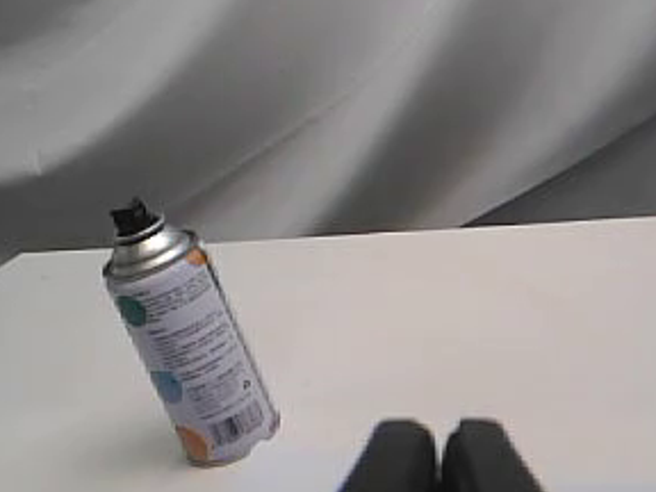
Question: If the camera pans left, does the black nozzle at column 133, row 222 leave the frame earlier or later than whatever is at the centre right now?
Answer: Later.

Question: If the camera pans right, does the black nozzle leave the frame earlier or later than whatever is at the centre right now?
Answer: Earlier.

